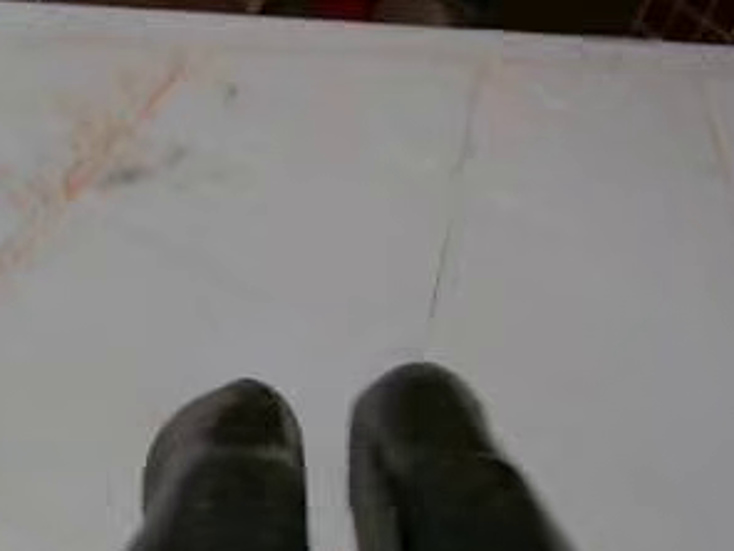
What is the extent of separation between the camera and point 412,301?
0.957 feet

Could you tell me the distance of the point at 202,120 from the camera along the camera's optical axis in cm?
33.9

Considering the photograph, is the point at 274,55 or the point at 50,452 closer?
the point at 50,452

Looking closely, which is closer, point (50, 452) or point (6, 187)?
point (50, 452)

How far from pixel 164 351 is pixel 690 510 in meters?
0.138

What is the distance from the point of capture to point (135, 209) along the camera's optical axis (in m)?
0.285

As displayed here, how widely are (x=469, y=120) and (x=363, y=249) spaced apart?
0.394 ft

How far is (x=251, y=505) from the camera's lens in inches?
2.82

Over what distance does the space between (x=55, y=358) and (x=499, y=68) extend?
28.7 cm

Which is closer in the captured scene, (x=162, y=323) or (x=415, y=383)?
(x=415, y=383)

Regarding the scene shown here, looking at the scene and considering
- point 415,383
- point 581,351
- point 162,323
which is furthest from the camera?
point 581,351

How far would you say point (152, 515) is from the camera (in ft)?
0.244

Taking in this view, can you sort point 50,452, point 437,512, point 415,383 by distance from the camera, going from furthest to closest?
point 50,452 → point 415,383 → point 437,512

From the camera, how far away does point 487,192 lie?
362 millimetres

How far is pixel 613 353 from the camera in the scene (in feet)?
0.998

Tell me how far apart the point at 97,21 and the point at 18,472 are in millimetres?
224

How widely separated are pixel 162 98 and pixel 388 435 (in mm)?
278

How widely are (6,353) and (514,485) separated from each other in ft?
0.570

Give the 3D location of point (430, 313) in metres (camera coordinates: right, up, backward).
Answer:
(0.018, -0.011, -0.290)

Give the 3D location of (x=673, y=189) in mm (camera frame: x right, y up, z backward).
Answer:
(120, 33, -415)

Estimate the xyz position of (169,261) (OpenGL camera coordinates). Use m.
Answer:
(-0.054, 0.003, -0.270)

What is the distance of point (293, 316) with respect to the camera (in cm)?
26.8

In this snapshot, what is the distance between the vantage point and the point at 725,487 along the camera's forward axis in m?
0.269
